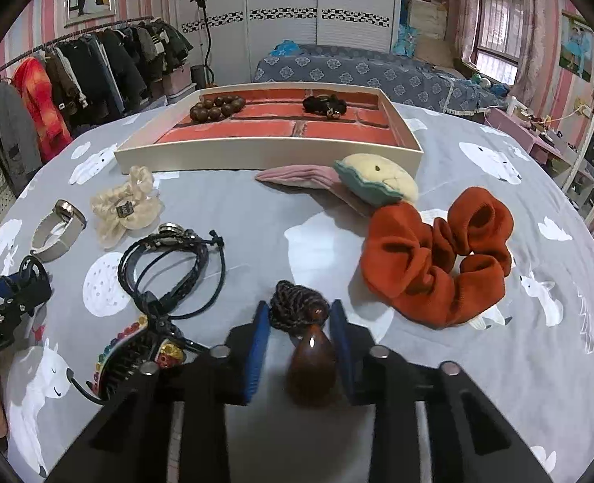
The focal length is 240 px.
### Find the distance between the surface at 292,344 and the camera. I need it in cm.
11.5 centimetres

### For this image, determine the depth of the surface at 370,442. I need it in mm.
79 millimetres

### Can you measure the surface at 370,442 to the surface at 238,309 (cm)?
10.0 centimetres

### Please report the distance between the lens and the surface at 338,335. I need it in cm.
9.0 centimetres

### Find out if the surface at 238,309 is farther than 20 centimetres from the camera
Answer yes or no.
no

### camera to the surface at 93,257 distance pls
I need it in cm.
15.3 centimetres

